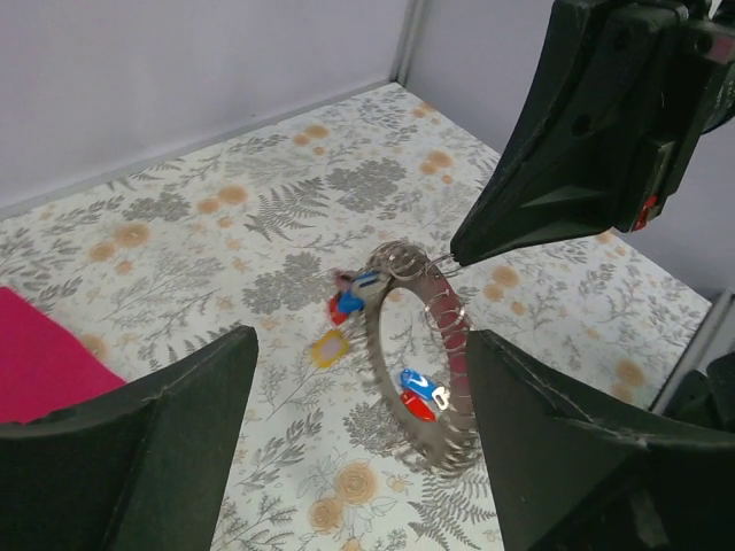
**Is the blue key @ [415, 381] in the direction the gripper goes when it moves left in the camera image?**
no

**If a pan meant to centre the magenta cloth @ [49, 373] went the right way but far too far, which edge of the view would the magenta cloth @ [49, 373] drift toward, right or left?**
right

